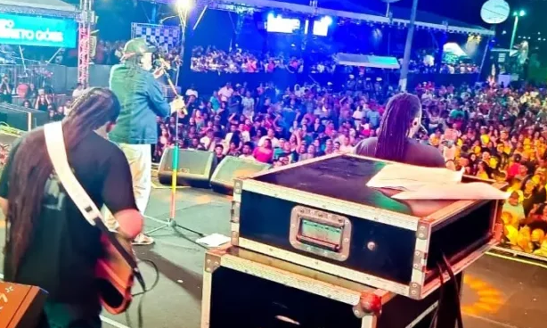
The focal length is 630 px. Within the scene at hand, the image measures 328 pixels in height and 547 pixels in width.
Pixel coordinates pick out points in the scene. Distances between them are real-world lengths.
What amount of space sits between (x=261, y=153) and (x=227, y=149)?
0.83 meters

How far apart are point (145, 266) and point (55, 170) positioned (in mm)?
2743

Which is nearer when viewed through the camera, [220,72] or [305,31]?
[220,72]

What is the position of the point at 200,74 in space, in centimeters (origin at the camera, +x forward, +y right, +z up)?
(1473, -169, 207)

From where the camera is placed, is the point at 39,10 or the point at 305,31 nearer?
the point at 39,10

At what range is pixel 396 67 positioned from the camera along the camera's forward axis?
2034cm

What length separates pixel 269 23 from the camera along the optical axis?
57.7ft

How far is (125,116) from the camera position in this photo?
517cm

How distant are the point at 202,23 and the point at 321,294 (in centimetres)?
1537

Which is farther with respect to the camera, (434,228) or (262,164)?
(262,164)

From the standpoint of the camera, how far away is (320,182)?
2.37 meters

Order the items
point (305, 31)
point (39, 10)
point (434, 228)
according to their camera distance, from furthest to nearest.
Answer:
point (305, 31) → point (39, 10) → point (434, 228)

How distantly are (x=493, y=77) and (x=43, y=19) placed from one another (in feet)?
47.0

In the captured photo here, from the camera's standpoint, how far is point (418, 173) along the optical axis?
8.27 feet

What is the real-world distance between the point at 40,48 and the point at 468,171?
1181 centimetres

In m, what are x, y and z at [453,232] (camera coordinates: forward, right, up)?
(2.23, 0.63, -0.24)

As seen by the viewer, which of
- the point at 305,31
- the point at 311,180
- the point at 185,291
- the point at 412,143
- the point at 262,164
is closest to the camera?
the point at 311,180

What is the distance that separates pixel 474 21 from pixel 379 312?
24392 millimetres

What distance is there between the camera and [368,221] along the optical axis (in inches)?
80.3

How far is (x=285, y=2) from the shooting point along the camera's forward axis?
13961 millimetres

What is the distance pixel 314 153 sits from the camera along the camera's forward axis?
340 inches

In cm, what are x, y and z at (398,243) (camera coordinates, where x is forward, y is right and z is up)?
(199, 40, -25)

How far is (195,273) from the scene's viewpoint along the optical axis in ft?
16.4
